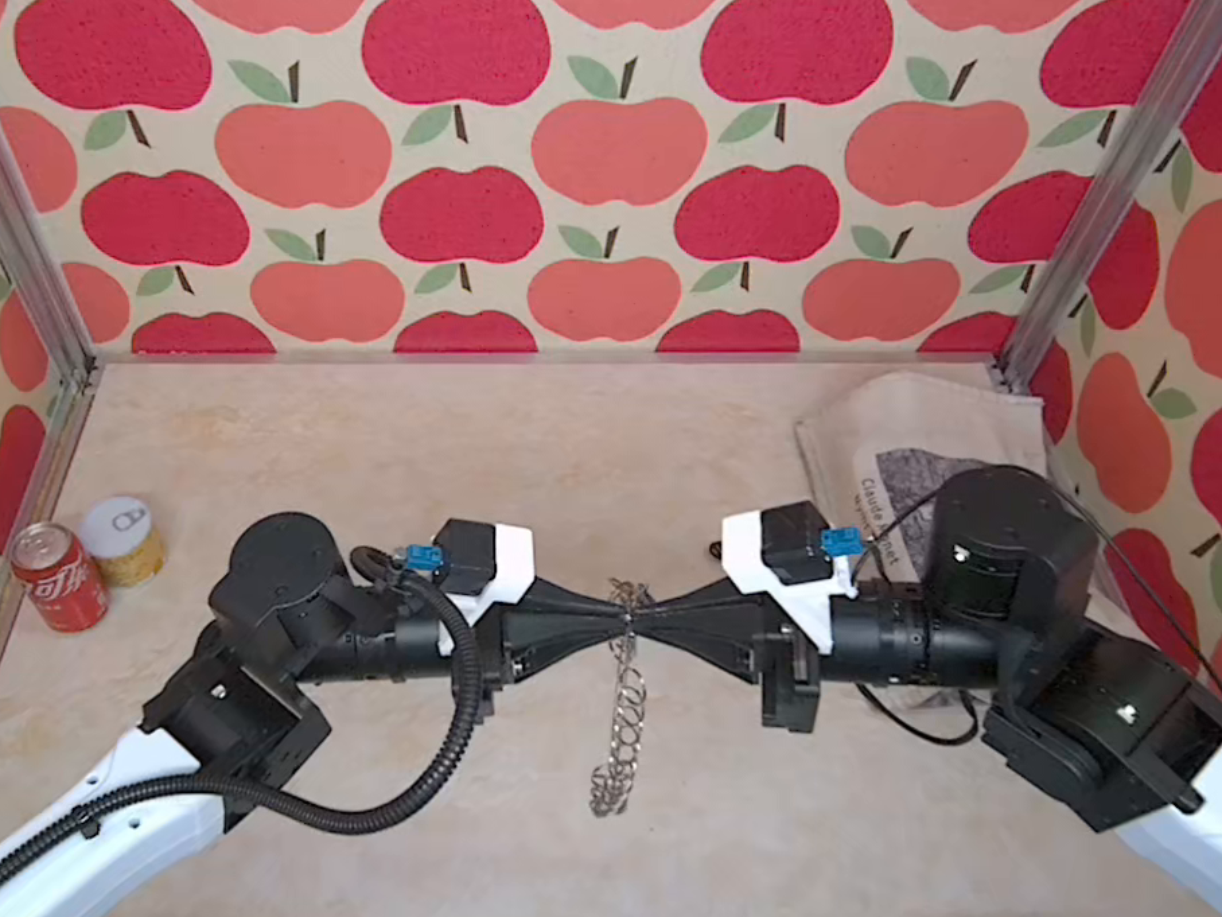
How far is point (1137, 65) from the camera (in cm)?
97.6
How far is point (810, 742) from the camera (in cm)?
91.9
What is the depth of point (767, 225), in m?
1.141
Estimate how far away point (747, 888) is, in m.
0.834
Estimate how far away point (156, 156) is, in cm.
107.0
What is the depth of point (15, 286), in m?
1.162
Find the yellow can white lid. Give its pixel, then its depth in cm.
(120, 532), 101.2 cm
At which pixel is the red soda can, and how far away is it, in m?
(66, 585), 0.931 m
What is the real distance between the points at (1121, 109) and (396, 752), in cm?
97.5
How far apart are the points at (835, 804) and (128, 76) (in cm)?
98.4
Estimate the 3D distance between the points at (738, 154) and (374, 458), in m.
0.530
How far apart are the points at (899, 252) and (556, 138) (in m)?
0.437
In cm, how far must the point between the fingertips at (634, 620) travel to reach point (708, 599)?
4.9
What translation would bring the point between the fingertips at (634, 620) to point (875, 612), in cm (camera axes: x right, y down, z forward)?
12.0, -1.4, -5.4
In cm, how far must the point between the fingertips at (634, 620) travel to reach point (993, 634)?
18.8
